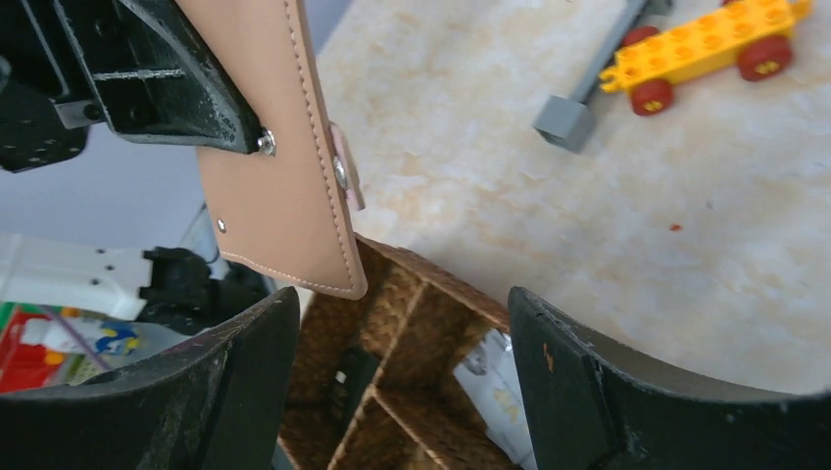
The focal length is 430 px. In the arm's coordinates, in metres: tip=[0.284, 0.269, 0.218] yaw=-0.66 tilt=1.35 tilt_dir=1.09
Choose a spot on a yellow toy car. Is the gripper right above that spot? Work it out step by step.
Yellow toy car: at (701, 45)
Spot straight below the gripper: (404, 296)
Gap right in the picture ≈ 0.117 m
Gap up in the picture ≈ 0.187 m
Picture right, in the arm's axes = (cos(yaw), sin(yaw)) = (cos(-0.66), sin(-0.66)) = (0.790, -0.613)
Picture up, in the arm's axes = (-sin(yaw), cos(yaw)) = (0.613, 0.790)
Move = gap right * picture right + gap up * picture up = 0.117 * (0.790, -0.613) + 0.187 * (0.613, 0.790) = (0.207, 0.076) m
Target = tip + move = (0.284, 0.269) + (0.207, 0.076) = (0.491, 0.345) m
Length of the move = sqrt(0.207^2 + 0.076^2) = 0.221 m
Lined up (within 0.02 m)? 0.221 >= 0.02, so no
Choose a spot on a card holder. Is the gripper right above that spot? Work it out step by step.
Card holder: at (279, 167)
Spot straight below the gripper: (404, 296)
Gap right in the picture ≈ -0.011 m
Gap up in the picture ≈ 0.032 m
Picture right, in the arm's axes = (cos(yaw), sin(yaw)) = (cos(-0.66), sin(-0.66)) = (0.790, -0.613)
Picture up, in the arm's axes = (-sin(yaw), cos(yaw)) = (0.613, 0.790)
Move = gap right * picture right + gap up * picture up = -0.011 * (0.790, -0.613) + 0.032 * (0.613, 0.790) = (0.011, 0.032) m
Target = tip + move = (0.284, 0.269) + (0.011, 0.032) = (0.295, 0.301) m
Length of the move = sqrt(0.011^2 + 0.032^2) = 0.034 m
Lined up (within 0.02 m)? 0.034 >= 0.02, so no
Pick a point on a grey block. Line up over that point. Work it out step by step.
Grey block: at (566, 123)
Spot straight below the gripper: (404, 296)
Gap right in the picture ≈ 0.025 m
Gap up in the picture ≈ 0.167 m
Picture right, in the arm's axes = (cos(yaw), sin(yaw)) = (cos(-0.66), sin(-0.66)) = (0.790, -0.613)
Picture up, in the arm's axes = (-sin(yaw), cos(yaw)) = (0.613, 0.790)
Move = gap right * picture right + gap up * picture up = 0.025 * (0.790, -0.613) + 0.167 * (0.613, 0.790) = (0.122, 0.117) m
Target = tip + move = (0.284, 0.269) + (0.122, 0.117) = (0.406, 0.386) m
Length of the move = sqrt(0.122^2 + 0.117^2) = 0.169 m
Lined up to begin with (within 0.02 m)? 0.169 >= 0.02, so no
